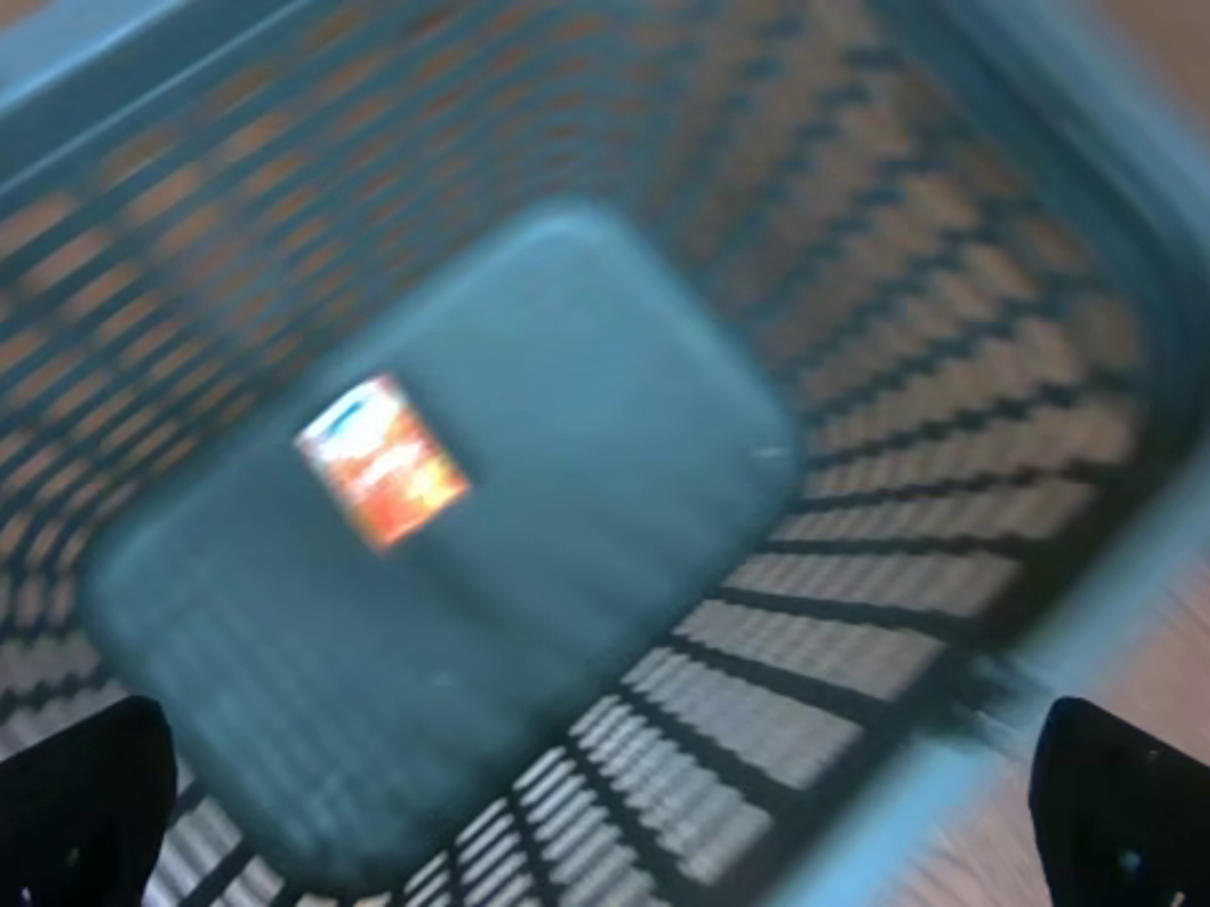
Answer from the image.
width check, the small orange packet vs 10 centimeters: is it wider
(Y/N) N.
